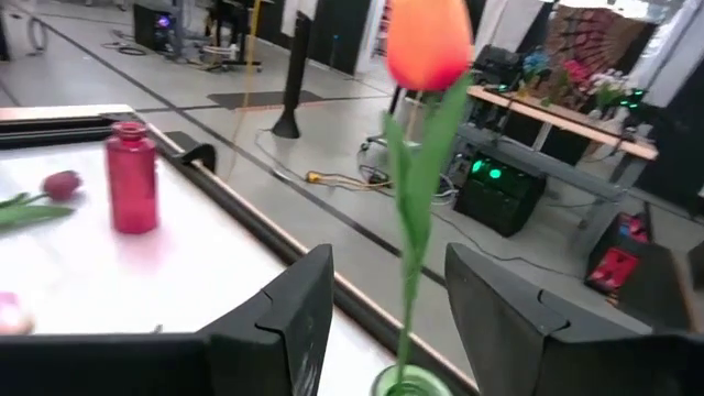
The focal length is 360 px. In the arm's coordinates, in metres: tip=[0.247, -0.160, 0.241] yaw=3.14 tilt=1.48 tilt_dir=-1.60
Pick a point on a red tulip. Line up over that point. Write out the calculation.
Red tulip: at (429, 40)
Where the gripper would land: below the picture
Error right in the picture ≈ 0.003 m
Error up in the picture ≈ 0.057 m
Picture right, in the arm's axes = (cos(yaw), sin(yaw)) = (cos(3.14), sin(3.14)) = (-1.000, 0.002)
Picture up, in the arm's axes = (-sin(yaw), cos(yaw)) = (-0.002, -1.000)
Move = error right × picture right + error up × picture up = 0.003 × (-1.000, 0.002) + 0.057 × (-0.002, -1.000) = (-0.003, -0.057) m
Target = tip + move = (0.247, -0.160) + (-0.003, -0.057) = (0.244, -0.217) m
Length of the move = √((-0.003)² + (-0.057)²) = 0.057 m
Already lined up (within 0.02 m)? 0.057 ≥ 0.02, so no
